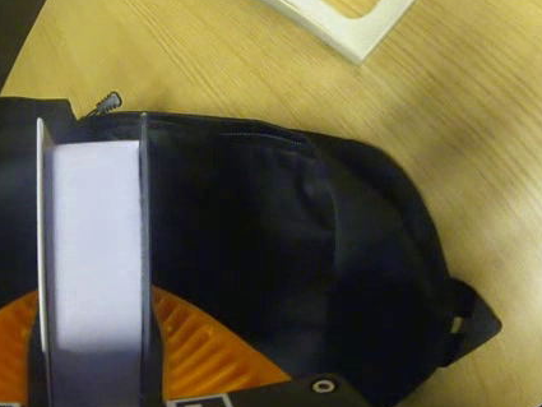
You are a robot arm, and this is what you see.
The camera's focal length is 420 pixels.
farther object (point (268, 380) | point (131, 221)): point (131, 221)
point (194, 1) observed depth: 31.3 centimeters
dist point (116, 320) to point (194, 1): 30.8 centimeters
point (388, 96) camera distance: 23.1 centimeters
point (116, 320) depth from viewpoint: 12.2 centimeters
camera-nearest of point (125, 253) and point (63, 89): point (125, 253)
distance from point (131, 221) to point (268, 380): 7.1 centimeters
